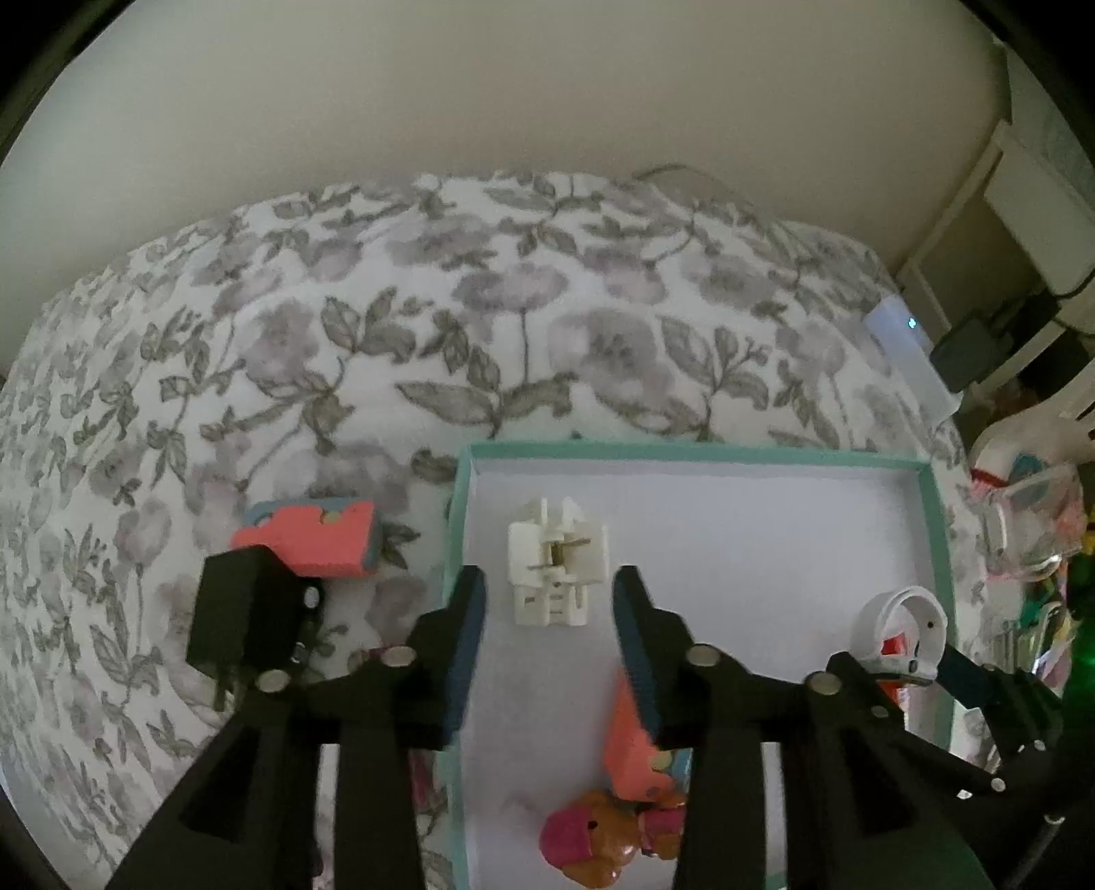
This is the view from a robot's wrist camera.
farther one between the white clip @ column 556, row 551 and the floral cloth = the floral cloth
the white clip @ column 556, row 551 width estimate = 3.5 centimetres
